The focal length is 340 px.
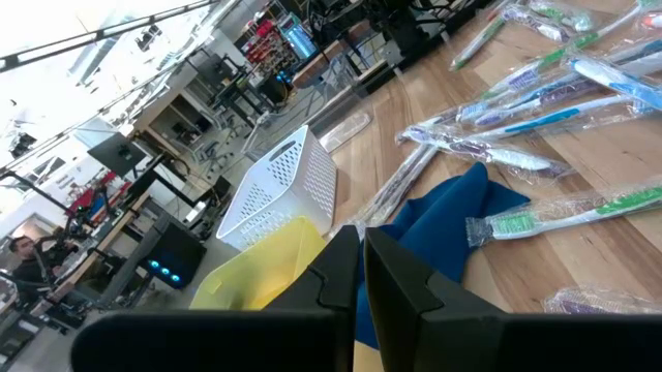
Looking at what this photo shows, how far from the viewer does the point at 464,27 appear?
2.110 feet

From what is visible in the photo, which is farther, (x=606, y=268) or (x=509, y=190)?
(x=509, y=190)

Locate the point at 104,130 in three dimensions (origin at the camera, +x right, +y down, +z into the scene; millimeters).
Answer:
(-3301, -845, 4791)

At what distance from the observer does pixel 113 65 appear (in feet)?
15.67

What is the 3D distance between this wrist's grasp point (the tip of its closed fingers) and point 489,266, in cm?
18.4

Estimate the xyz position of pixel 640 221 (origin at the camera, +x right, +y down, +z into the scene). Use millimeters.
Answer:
(188, 20, 203)

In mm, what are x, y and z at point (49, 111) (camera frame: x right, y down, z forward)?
(-3807, -1046, 4431)

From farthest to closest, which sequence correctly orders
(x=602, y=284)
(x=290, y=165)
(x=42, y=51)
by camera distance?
(x=42, y=51)
(x=290, y=165)
(x=602, y=284)

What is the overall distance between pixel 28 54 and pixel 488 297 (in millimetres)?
5661

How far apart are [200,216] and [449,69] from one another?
194.59 inches

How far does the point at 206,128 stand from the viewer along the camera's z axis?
546.6 cm

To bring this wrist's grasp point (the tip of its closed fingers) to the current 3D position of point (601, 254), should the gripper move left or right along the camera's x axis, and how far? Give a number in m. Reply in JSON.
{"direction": "right", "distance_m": 0.156}

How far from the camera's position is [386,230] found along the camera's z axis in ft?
0.98

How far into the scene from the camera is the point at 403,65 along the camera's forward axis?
717mm

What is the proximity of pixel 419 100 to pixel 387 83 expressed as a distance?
20.6 cm

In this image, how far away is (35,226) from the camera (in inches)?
133.40

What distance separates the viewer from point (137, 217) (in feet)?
12.87

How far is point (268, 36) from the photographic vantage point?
5121mm

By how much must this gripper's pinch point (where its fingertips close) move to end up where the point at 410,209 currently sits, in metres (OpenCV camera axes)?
(0.065, 0.001, 0.222)

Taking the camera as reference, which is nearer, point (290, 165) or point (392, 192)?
point (392, 192)

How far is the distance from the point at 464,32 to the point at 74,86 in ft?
18.49

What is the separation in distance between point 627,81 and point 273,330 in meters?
0.34

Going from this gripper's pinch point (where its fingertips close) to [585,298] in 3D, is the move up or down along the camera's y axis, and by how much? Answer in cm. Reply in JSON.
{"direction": "down", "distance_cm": 4.5}

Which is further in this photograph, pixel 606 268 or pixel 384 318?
pixel 606 268

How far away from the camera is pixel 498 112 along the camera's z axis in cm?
36.7

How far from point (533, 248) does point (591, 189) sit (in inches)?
2.37

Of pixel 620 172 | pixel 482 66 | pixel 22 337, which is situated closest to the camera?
pixel 620 172
